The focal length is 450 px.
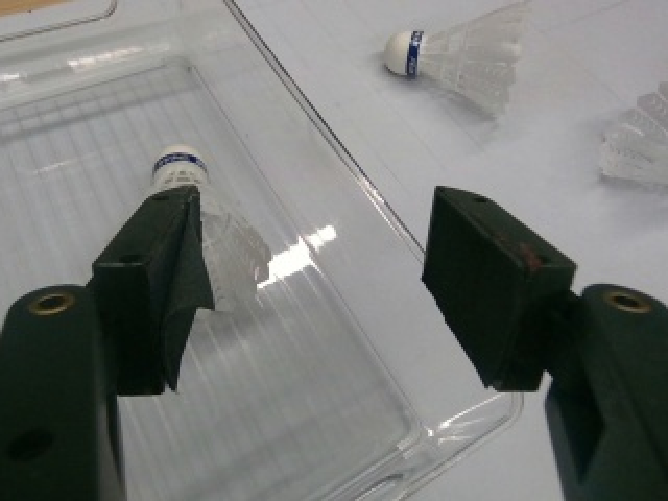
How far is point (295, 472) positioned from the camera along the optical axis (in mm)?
244

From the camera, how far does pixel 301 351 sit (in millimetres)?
287

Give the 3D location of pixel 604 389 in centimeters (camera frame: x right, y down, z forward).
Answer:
(3.7, 1.9, 6.6)

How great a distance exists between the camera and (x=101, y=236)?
0.279m

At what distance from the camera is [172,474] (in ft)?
0.698

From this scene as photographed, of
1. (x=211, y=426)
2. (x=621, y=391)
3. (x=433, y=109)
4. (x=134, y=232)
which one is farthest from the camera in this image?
(x=433, y=109)

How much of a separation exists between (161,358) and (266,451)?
0.603 feet

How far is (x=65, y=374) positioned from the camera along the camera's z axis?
5.8 centimetres

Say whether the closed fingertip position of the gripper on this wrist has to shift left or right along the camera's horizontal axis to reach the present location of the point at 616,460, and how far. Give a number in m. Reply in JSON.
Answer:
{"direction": "right", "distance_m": 0.041}

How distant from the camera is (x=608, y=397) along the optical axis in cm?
6.5

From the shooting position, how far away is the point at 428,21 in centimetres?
45.2

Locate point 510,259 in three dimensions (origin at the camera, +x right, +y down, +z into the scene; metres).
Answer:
(0.032, 0.002, 0.086)

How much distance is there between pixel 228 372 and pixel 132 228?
0.188 metres

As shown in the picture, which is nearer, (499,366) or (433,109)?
(499,366)

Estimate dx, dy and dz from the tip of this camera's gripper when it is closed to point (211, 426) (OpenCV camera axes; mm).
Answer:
(-60, 98, 128)

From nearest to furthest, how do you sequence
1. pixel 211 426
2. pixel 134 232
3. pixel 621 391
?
pixel 621 391 → pixel 134 232 → pixel 211 426

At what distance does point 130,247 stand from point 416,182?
11.84 inches

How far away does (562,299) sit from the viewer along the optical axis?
0.084 meters

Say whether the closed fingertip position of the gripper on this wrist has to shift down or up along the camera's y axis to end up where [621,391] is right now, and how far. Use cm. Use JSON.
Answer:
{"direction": "down", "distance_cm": 2.3}

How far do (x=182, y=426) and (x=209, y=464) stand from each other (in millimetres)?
23

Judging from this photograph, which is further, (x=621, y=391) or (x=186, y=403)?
(x=186, y=403)

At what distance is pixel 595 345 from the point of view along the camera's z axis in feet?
0.236

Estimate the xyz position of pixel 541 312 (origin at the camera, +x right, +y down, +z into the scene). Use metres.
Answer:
(0.037, 0.011, 0.085)

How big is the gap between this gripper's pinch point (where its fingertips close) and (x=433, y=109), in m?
0.324

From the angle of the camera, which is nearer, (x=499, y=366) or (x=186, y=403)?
(x=499, y=366)
